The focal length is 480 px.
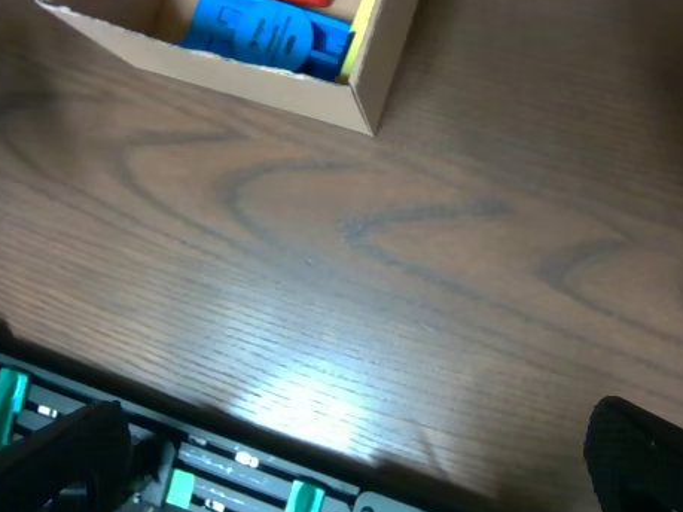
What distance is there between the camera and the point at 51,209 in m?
0.380

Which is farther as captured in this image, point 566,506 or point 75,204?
point 75,204

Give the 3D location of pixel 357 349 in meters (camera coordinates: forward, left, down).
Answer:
(0.340, -0.012, 0.065)

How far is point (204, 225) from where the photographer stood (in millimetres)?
359

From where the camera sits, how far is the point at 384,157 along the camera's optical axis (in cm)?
33.8

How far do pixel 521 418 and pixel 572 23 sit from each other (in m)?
0.268

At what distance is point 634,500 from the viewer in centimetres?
8.0

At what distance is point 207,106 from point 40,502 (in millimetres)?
327

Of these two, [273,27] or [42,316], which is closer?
[273,27]

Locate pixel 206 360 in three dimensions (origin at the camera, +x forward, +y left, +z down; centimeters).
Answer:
(35.8, 9.9, 7.7)

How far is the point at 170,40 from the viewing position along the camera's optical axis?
363 millimetres

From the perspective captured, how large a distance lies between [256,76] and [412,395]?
0.229 m

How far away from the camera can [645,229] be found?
0.310 metres

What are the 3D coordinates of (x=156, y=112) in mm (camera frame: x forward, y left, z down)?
(365, 138, -108)

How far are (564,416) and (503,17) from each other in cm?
27.3

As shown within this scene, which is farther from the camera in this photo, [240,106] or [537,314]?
[240,106]

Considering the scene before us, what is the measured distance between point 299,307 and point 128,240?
14.2 centimetres

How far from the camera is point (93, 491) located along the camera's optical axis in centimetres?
8.6

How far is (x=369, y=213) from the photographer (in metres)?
0.339

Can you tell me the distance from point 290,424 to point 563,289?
0.694ft

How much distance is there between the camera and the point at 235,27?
1.072ft
